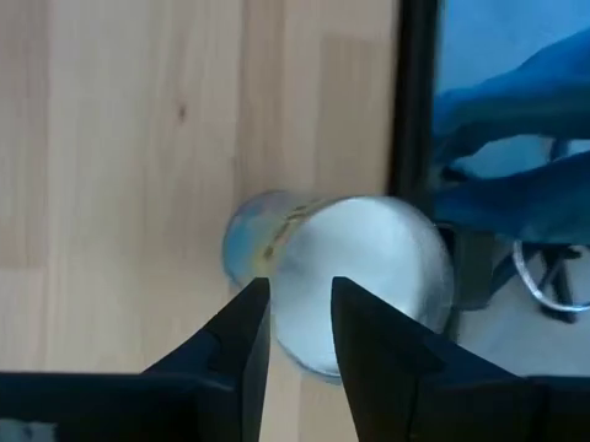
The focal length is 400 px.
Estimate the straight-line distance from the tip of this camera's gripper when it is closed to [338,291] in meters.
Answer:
0.02

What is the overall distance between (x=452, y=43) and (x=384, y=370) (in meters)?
0.91

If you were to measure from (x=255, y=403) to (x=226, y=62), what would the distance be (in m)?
0.18

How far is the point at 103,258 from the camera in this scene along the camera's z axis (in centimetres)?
19.7

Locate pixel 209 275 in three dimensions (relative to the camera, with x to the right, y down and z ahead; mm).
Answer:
(-48, 30, 217)

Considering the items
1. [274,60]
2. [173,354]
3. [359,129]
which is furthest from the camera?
[359,129]

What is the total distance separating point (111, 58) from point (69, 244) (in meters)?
0.10

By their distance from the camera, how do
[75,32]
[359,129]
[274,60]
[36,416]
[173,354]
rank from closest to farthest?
[36,416]
[173,354]
[75,32]
[274,60]
[359,129]

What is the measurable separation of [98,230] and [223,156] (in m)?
0.07

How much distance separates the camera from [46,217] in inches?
7.32

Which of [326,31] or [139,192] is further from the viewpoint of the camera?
[326,31]

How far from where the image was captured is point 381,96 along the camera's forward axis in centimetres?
24.3

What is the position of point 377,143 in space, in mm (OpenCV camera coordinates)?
(49, -47, 245)

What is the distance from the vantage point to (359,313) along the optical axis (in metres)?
0.08

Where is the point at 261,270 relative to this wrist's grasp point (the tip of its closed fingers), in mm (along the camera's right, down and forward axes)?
(-12, -3, 25)

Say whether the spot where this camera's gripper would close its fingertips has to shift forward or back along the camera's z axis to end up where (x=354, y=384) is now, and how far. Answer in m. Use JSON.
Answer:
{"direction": "back", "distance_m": 0.025}

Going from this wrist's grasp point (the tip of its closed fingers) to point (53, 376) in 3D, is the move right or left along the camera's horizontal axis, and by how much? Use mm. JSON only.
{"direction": "left", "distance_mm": 22}

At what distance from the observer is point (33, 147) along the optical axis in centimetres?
18.1

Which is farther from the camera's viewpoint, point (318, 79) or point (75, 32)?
point (318, 79)

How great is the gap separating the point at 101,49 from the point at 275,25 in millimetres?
92

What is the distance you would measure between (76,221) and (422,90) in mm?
209

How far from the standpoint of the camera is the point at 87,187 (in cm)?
19.1

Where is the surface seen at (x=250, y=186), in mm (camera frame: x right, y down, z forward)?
(-25, -19, 220)

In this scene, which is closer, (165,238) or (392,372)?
(392,372)

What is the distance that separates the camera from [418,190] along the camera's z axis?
248 millimetres

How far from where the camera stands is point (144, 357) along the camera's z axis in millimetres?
209

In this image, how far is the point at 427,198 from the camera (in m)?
0.25
